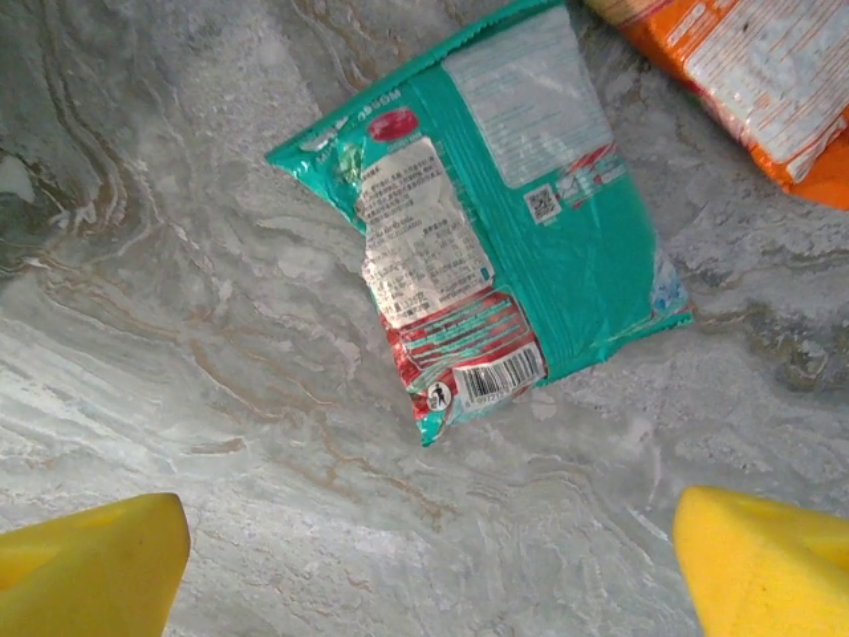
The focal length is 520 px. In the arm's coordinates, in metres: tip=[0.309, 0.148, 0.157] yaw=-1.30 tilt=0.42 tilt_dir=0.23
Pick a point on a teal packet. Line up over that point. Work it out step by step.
Teal packet: at (518, 264)
Going straight down, the gripper lands at: (425, 402)
Gap right in the picture ≈ 0.037 m
Gap up in the picture ≈ 0.053 m
Picture right, in the arm's axes = (cos(yaw), sin(yaw)) = (cos(-1.30), sin(-1.30)) = (0.267, -0.964)
Picture up, in the arm's axes = (-sin(yaw), cos(yaw)) = (0.964, 0.267)
Move = gap right · picture right + gap up · picture up = 0.037 · (0.267, -0.964) + 0.053 · (0.964, 0.267) = (0.061, -0.022) m
Target = tip + move = (0.309, 0.148) + (0.061, -0.022) = (0.370, 0.126) m
Distance to move = √(0.061² + (-0.022)²) = 0.065 m
Lined up already (within 0.02 m)? 0.065 ≥ 0.02, so no
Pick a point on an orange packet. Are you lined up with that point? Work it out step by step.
Orange packet: at (764, 63)
Going straight down, the gripper lands at: (425, 402)
Gap right in the picture ≈ 0.139 m
Gap up in the picture ≈ 0.133 m
Picture right, in the arm's axes = (cos(yaw), sin(yaw)) = (cos(-1.30), sin(-1.30)) = (0.267, -0.964)
Picture up, in the arm's axes = (-sin(yaw), cos(yaw)) = (0.964, 0.267)
Move = gap right · picture right + gap up · picture up = 0.139 · (0.267, -0.964) + 0.133 · (0.964, 0.267) = (0.165, -0.098) m
Target = tip + move = (0.309, 0.148) + (0.165, -0.098) = (0.474, 0.050) m
Distance to move = √(0.165² + (-0.098)²) = 0.192 m
Lined up (within 0.02 m)? 0.192 ≥ 0.02, so no
